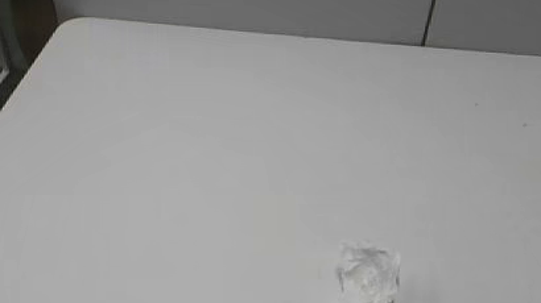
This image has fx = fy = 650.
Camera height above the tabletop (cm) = 35
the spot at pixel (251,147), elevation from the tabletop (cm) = 0
